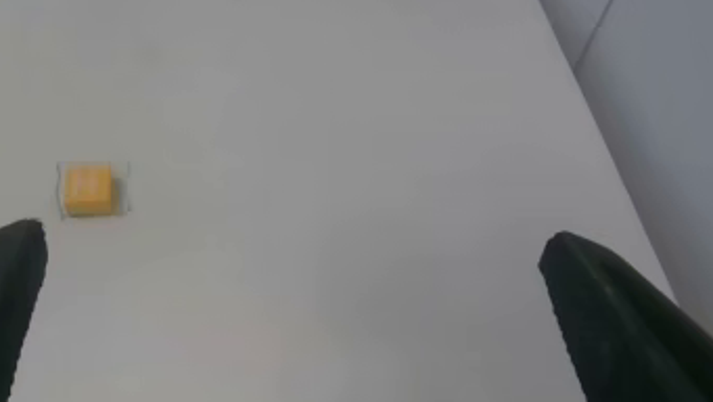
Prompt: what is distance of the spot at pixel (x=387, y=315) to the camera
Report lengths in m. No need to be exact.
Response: 0.41 metres

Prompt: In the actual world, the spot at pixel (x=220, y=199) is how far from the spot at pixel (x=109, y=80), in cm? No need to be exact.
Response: 14 centimetres

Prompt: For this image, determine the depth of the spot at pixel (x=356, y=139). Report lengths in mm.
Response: 497 millimetres

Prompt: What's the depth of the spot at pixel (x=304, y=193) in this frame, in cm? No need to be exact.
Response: 46 centimetres

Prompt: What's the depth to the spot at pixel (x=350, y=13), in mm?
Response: 578 millimetres

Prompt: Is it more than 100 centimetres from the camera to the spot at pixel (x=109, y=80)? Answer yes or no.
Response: no

